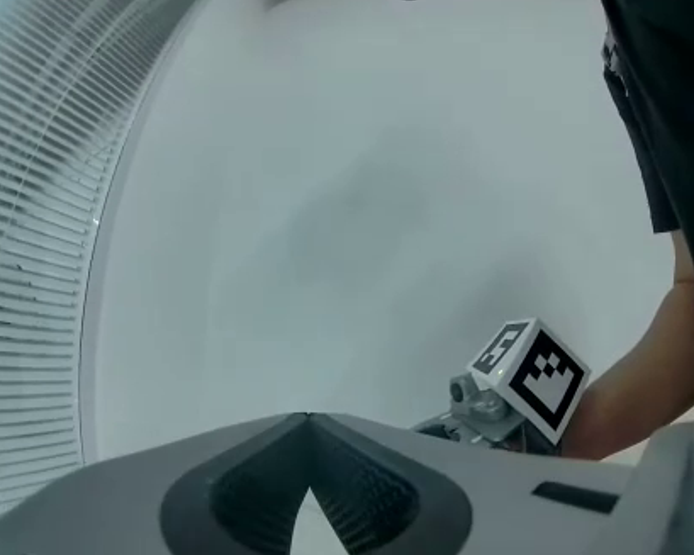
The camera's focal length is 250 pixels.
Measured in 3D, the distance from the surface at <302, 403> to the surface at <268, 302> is 239 millimetres.
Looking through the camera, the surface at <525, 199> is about 477 millimetres away.
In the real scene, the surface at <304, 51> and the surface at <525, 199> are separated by 807 millimetres, point to point.
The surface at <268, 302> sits 571 millimetres from the camera.
